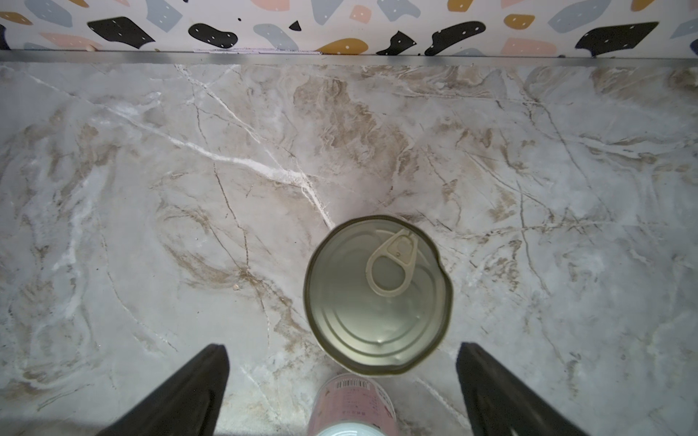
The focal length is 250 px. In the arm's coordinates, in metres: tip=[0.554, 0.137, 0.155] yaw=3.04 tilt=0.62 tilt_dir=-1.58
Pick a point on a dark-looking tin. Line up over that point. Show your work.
Dark-looking tin: at (376, 289)
Spot straight below the gripper: (349, 334)
Offset right in the picture ≈ 0.014 m
Offset up in the picture ≈ 0.021 m
Picture right, in the arm's axes = (cos(yaw), sin(yaw)) = (cos(3.04), sin(3.04)) = (-0.995, 0.101)
Picture up, in the arm's axes = (-sin(yaw), cos(yaw)) = (-0.101, -0.995)
Move = offset right * picture right + offset up * picture up = 0.014 * (-0.995, 0.101) + 0.021 * (-0.101, -0.995) = (-0.016, -0.019) m
Goal = tip + move = (0.554, 0.137) + (-0.016, -0.019) = (0.538, 0.118) m
Distance to move = sqrt((-0.016)^2 + (-0.019)^2) = 0.025 m
Lined up to begin with (within 0.02 m)? 0.025 >= 0.02, so no
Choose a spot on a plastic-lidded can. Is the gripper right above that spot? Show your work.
Plastic-lidded can: at (352, 409)
Spot straight below the gripper: (349, 334)
Offset right in the picture ≈ 0.000 m
Offset up in the picture ≈ -0.059 m
Picture right, in the arm's axes = (cos(yaw), sin(yaw)) = (cos(3.04), sin(3.04)) = (-0.995, 0.101)
Picture up, in the arm's axes = (-sin(yaw), cos(yaw)) = (-0.101, -0.995)
Move = offset right * picture right + offset up * picture up = 0.000 * (-0.995, 0.101) + (-0.059) * (-0.101, -0.995) = (0.006, 0.059) m
Goal = tip + move = (0.554, 0.137) + (0.006, 0.059) = (0.560, 0.196) m
Distance to move = sqrt(0.006^2 + 0.059^2) = 0.059 m
Lined up (within 0.02 m)? 0.059 >= 0.02, so no
